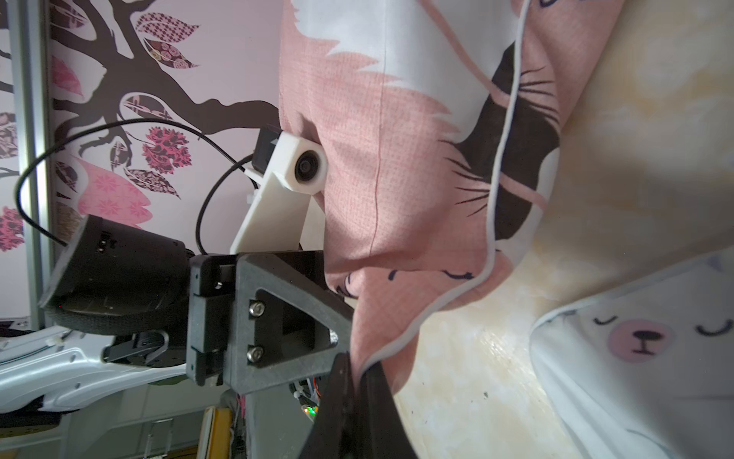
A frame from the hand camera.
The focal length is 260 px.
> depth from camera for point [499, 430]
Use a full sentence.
From the viewpoint of this photo, point [499, 430] is 174 millimeters away.
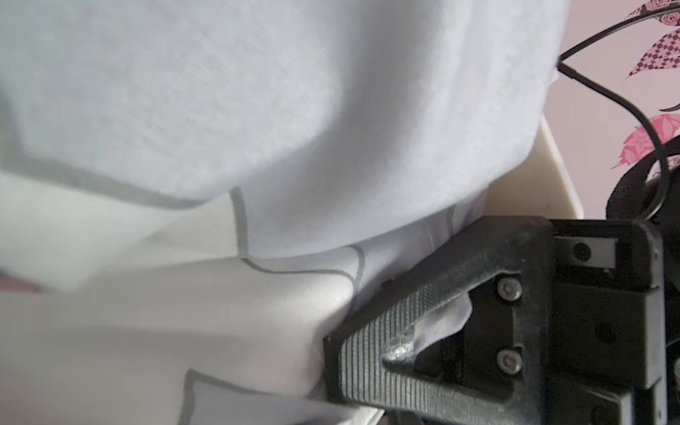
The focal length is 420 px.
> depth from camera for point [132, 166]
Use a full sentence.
From the viewpoint of this photo, point [132, 166] is 50 millimeters away.
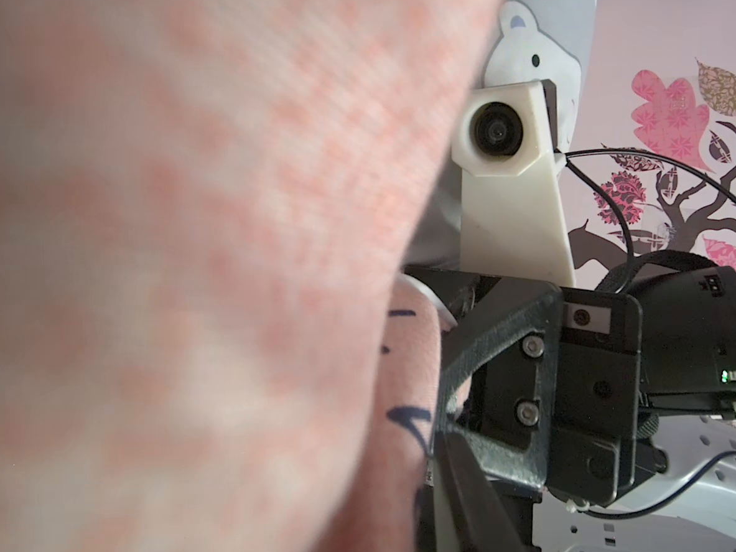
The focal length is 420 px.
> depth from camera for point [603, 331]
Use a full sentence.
From the viewpoint of this photo, point [603, 331] is 154 millimeters away.
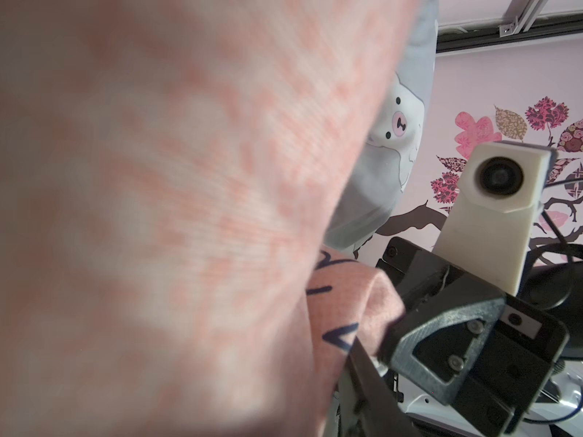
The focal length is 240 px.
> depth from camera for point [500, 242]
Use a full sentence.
From the viewpoint of this photo, point [500, 242] is 138 millimeters away.
